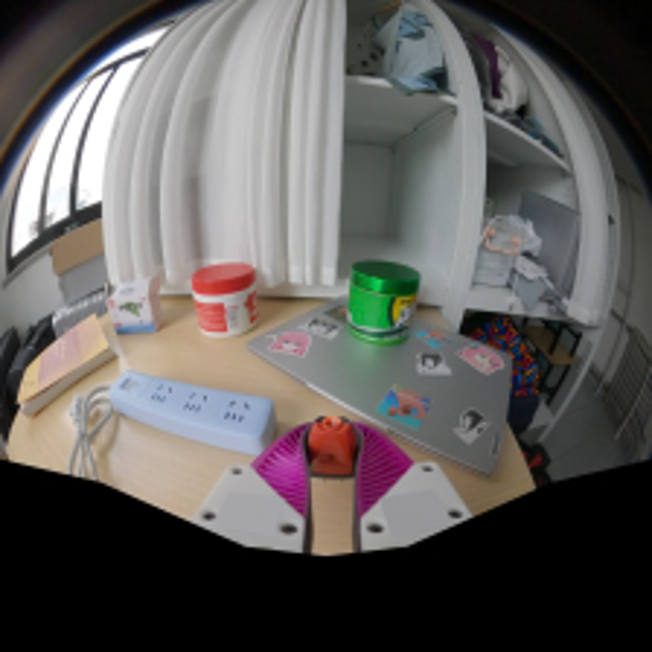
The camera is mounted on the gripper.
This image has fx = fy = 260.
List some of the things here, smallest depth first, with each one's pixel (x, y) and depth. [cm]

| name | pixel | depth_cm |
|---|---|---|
| white power strip | [240, 423] | 18.4 |
| gray laptop | [440, 391] | 24.4 |
| green jar | [382, 295] | 29.1 |
| white small box | [132, 307] | 32.5 |
| white jar red lid | [234, 275] | 32.6 |
| white small box | [493, 269] | 46.1 |
| colorful patterned bag | [502, 333] | 67.6 |

